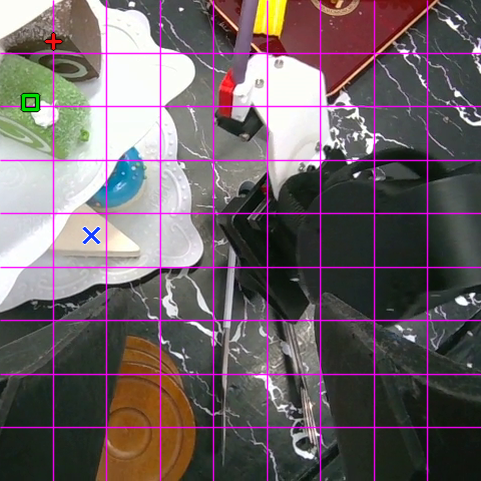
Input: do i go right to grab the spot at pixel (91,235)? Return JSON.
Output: {"estimate": false}
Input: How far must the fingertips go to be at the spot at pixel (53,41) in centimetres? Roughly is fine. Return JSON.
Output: {"estimate_cm": 17}
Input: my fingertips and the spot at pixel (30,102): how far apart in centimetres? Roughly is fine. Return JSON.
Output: {"estimate_cm": 15}
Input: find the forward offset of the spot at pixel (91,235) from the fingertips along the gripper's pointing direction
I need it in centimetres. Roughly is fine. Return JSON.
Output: {"estimate_cm": 15}
